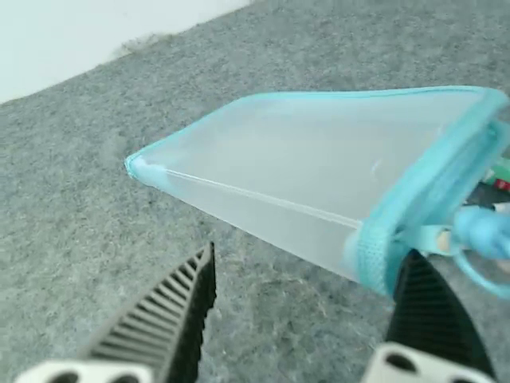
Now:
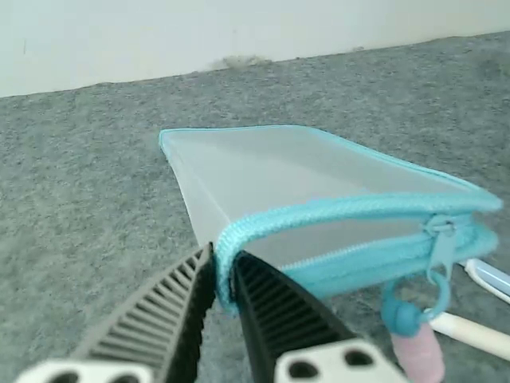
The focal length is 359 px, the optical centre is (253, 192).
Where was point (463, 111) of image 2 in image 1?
[360, 42]
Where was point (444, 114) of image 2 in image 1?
[343, 50]
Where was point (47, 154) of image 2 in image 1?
out of view
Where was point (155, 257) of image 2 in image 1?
[102, 264]
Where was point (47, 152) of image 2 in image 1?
out of view
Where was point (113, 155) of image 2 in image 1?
[37, 175]
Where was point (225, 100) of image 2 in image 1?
[134, 88]
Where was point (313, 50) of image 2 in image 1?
[211, 13]
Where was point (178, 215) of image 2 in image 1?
[115, 218]
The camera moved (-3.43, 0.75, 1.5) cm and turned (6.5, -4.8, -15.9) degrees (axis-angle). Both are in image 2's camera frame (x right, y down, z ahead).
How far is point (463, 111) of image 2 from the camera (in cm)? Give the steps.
In image 1: (360, 42)
Lens distortion: small
With the camera's turn undone = (360, 42) rotated by (-6.5, 4.8, 15.9) degrees = (421, 122)
Shift in x = 421 - 463 = -42 px
Pixels from centre = 421 - 253 = 168 px
Depth = (focal length * move right - pixels from centre * move ahead) / shift = (359 * (-3.43) - 168 * 1.5) / (-42) = (-1231.37 - 252) / (-42) = -1483.37 / (-42) = 35.3 cm
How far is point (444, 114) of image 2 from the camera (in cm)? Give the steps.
In image 1: (343, 50)
Lens distortion: small
With the camera's turn undone = (343, 50) rotated by (-6.5, 4.8, 15.9) degrees = (402, 125)
Shift in x = 402 - 444 = -42 px
Pixels from centre = 402 - 253 = 149 px
Depth = (focal length * move right - pixels from centre * move ahead) / shift = (359 * (-3.43) - 149 * 1.5) / (-42) = (-1231.37 - 223.5) / (-42) = -1454.87 / (-42) = 34.6 cm
